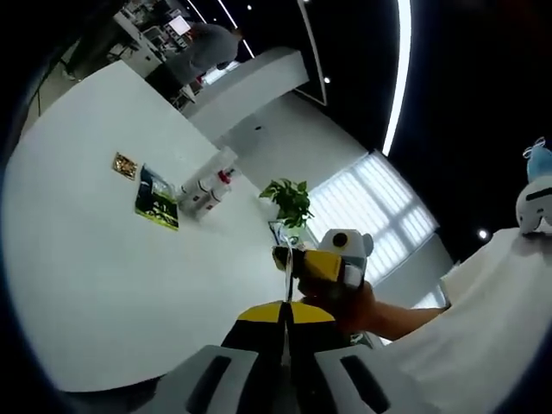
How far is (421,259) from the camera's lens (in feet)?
7.107

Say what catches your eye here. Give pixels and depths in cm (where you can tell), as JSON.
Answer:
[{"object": "white table", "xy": [86, 285]}, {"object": "small gold sachet", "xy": [125, 165]}, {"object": "potted plant", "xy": [289, 200], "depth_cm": 122.7}, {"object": "green packet", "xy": [155, 200], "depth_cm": 31.5}]

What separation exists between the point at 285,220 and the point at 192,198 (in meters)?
1.070

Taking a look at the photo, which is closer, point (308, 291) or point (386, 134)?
point (308, 291)

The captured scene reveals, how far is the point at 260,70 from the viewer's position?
81.35 inches

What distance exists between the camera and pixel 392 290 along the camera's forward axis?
2.188 m

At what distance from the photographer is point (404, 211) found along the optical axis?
241.7cm

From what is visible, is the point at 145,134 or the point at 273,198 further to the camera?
the point at 273,198

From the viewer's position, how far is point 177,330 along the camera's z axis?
0.623ft

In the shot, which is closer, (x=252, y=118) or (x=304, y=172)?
(x=304, y=172)

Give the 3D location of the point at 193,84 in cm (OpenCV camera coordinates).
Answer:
(-194.0, -285.8, 275.8)

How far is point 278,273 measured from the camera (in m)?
0.759

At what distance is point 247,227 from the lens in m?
0.797

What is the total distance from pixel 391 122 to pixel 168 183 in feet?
7.686

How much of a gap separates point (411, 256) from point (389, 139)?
1736mm

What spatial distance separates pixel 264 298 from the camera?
500 mm

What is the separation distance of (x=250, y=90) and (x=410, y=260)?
359.4cm

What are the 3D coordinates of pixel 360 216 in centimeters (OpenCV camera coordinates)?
(114.3, -2.4, 259.1)
